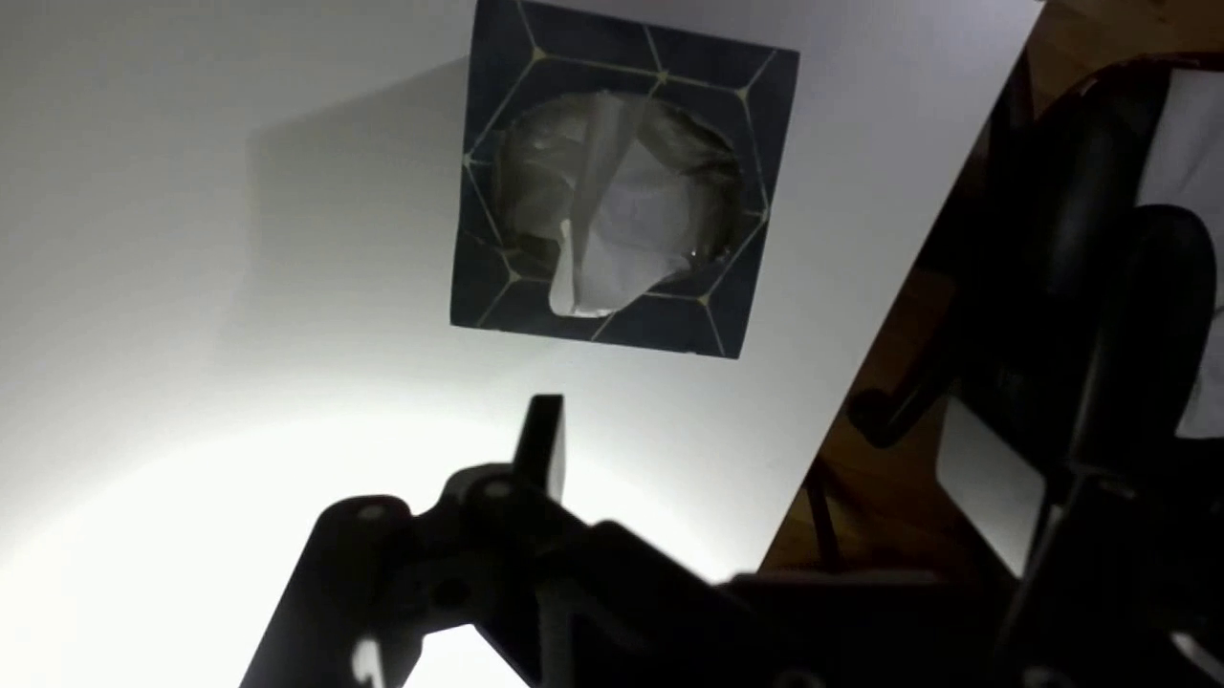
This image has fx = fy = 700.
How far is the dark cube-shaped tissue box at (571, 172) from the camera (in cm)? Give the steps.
Actual span ≈ 11.8 cm
Edges: (462, 159), (772, 198)
Apparent span = √((772 - 462)² + (198 - 159)²) = 312 px
Depth = focal length × actual span / apparent span = 700 × 11.8 / 312 = 26.5 cm
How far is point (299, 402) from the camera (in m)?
0.390
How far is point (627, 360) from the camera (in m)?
0.403
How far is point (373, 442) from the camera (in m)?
0.400
